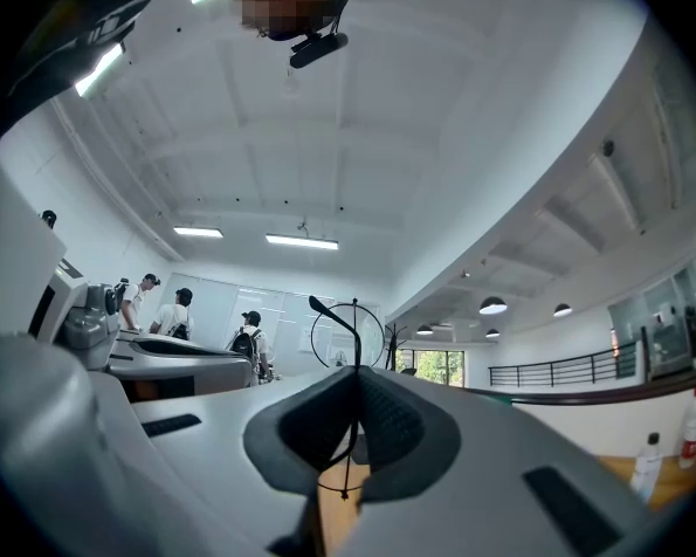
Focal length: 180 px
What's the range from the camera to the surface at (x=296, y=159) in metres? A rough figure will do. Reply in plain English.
Roughly 2.3 metres.

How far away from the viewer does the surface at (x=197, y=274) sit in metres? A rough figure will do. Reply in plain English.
I'd say 3.5 metres.

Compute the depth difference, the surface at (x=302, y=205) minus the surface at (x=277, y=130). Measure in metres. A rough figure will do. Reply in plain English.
1.2 metres more distance.

